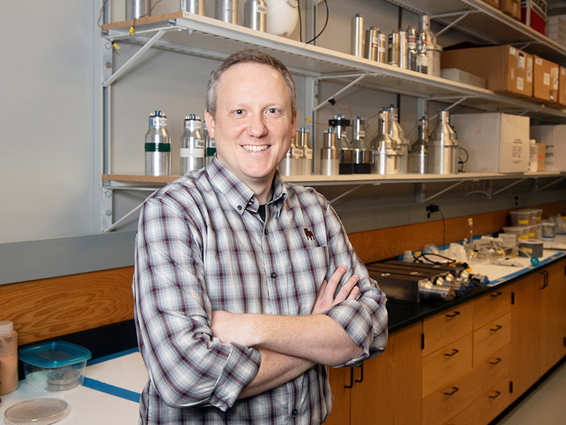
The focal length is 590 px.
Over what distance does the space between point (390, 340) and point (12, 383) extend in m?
1.30

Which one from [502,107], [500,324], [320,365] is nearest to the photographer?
[320,365]

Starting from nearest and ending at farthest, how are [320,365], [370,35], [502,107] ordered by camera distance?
[320,365], [370,35], [502,107]

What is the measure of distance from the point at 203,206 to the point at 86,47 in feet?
3.03

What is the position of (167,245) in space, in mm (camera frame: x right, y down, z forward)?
(-224, 64, 1149)

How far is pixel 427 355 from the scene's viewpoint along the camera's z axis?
2.45 metres

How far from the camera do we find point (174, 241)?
3.79ft

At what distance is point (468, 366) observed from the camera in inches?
111

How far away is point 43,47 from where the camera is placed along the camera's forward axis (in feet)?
5.76

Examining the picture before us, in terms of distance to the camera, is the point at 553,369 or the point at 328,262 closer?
the point at 328,262

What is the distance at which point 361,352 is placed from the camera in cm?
130

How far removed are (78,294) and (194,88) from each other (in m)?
0.88

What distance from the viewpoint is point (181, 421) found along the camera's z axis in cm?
118

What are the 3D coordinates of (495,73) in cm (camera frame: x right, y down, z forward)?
(130, -85, 360)

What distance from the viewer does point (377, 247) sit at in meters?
3.30

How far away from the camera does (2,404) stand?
1.50m

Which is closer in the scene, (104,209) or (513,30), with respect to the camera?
(104,209)

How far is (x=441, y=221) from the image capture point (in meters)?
3.97

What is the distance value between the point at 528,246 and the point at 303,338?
3164 mm

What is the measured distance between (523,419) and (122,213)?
8.83 feet

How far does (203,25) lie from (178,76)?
524 mm

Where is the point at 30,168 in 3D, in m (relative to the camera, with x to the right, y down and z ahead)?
(-0.75, -0.13, 1.75)

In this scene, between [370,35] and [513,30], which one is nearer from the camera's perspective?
[370,35]
